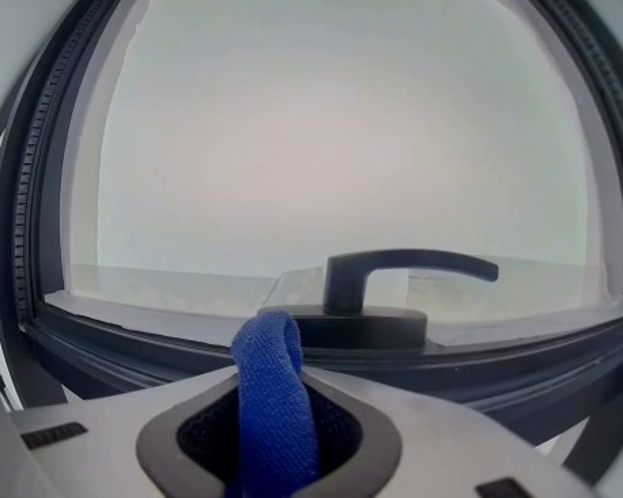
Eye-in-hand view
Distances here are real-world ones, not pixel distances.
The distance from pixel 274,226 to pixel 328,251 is 0.049 metres.
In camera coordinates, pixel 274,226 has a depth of 0.167 metres.
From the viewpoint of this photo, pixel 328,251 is 0.164 metres away.
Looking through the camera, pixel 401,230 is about 0.161 metres away.
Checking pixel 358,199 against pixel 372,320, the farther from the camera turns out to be pixel 358,199.
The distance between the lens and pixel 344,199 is 0.164 metres.
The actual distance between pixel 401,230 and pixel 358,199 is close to 0.042 metres.
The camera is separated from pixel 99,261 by 0.176 metres.
